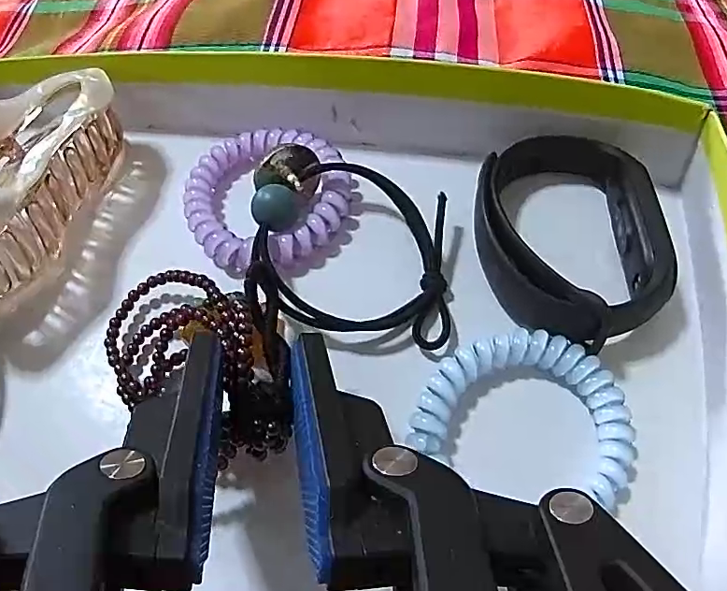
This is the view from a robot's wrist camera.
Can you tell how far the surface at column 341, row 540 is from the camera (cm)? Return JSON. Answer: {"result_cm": 7.0}
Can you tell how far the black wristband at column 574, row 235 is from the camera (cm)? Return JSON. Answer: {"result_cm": 16.1}
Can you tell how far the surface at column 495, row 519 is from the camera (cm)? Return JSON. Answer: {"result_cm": 7.6}
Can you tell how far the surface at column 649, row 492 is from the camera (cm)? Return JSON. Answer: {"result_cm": 12.4}
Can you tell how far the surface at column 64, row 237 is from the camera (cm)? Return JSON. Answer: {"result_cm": 15.9}
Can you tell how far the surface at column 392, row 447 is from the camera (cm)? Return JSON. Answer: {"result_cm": 8.6}
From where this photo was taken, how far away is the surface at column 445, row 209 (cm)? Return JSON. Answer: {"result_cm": 16.7}
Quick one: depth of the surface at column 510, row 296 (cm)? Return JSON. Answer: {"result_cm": 14.5}
